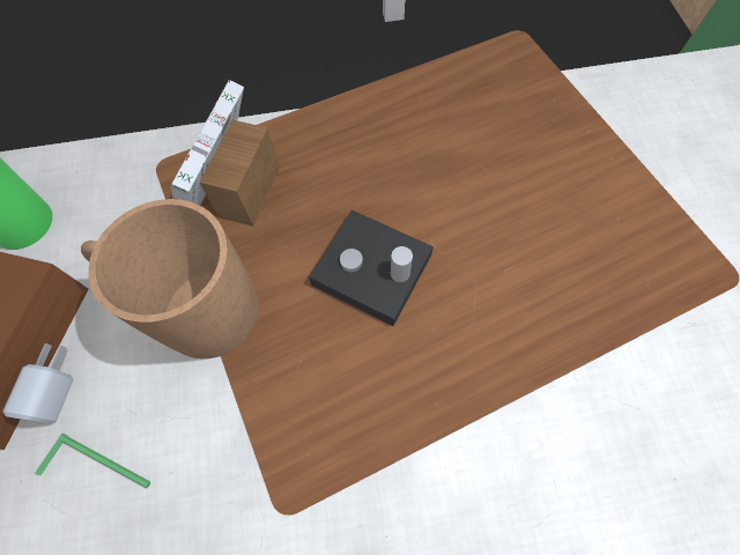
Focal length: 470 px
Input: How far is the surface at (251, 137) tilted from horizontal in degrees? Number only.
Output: 0
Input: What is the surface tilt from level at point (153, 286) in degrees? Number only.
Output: 87
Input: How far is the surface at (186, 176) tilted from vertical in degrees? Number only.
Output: 67
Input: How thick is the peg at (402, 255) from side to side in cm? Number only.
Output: 1.6
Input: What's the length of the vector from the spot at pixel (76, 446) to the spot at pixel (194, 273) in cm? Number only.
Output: 15.8
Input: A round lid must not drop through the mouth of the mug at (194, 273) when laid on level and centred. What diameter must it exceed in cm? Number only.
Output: 8.0
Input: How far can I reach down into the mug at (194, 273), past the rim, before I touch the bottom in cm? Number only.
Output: 10.2
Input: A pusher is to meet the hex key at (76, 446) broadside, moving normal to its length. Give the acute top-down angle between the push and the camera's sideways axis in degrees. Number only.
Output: 64
